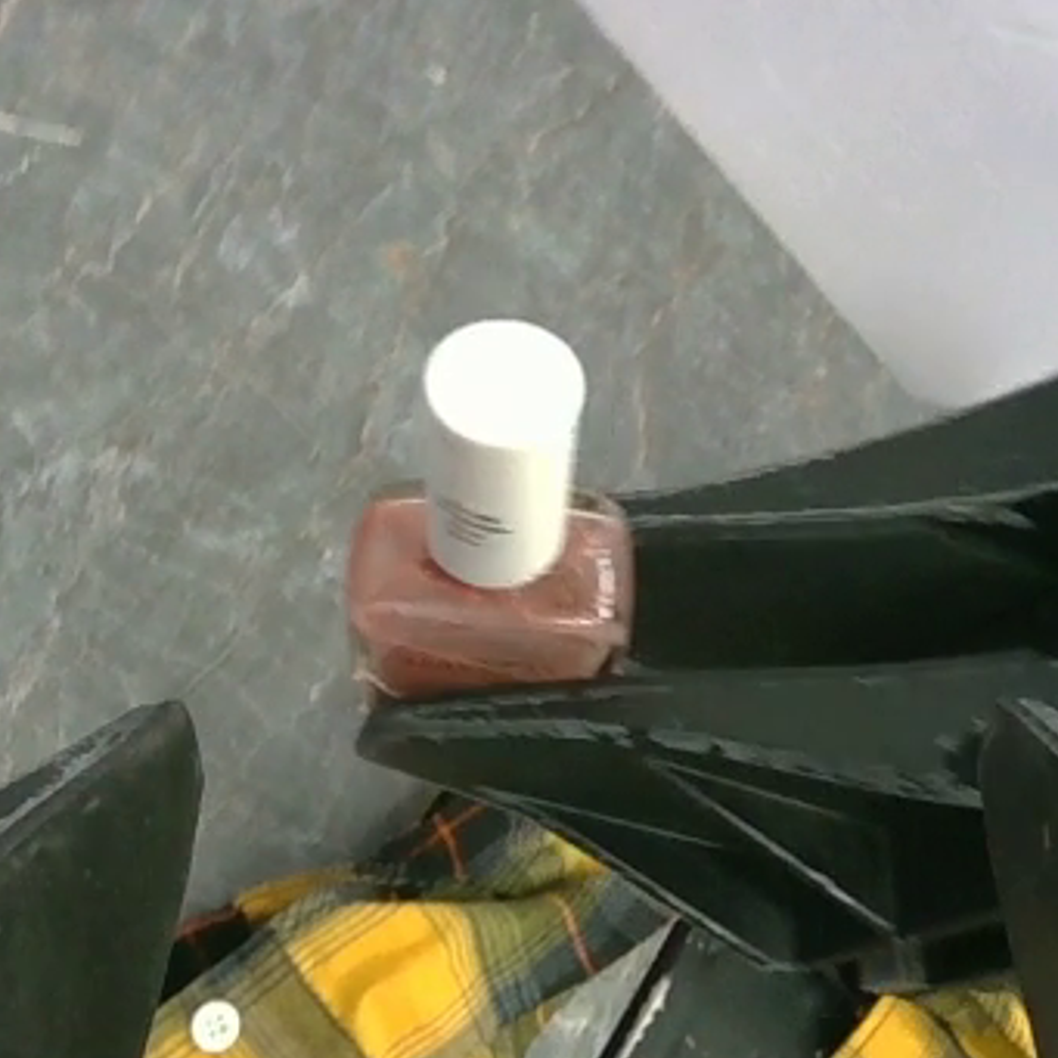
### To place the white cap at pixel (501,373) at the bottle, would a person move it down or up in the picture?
down

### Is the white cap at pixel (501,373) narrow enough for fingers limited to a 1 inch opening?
yes

